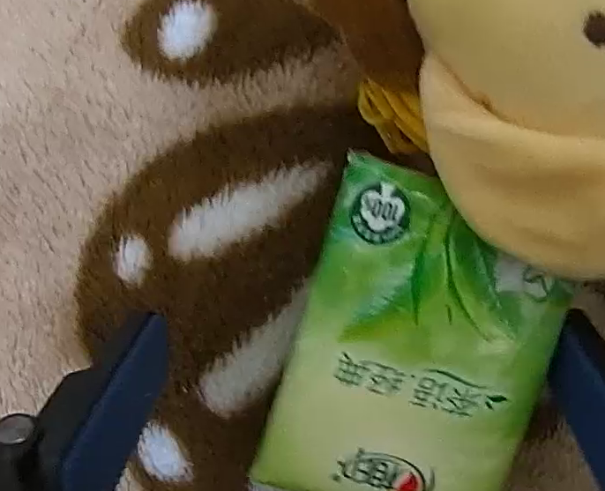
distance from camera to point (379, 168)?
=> approximately 10.3 cm
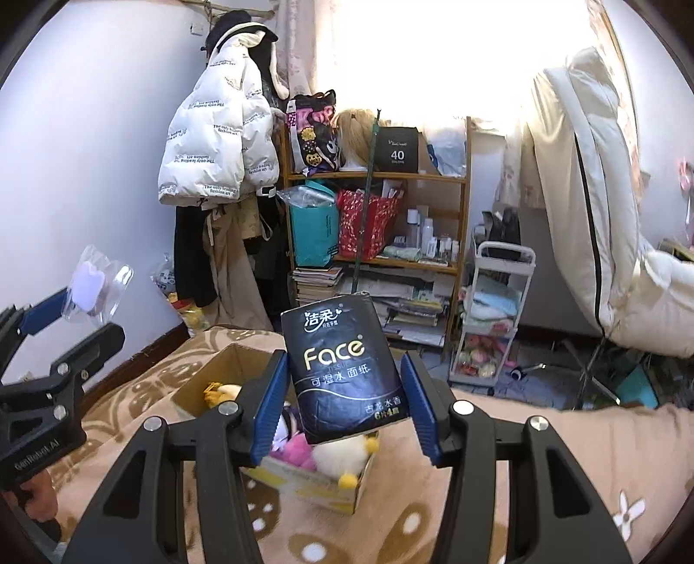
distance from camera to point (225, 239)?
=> approximately 102.2 cm
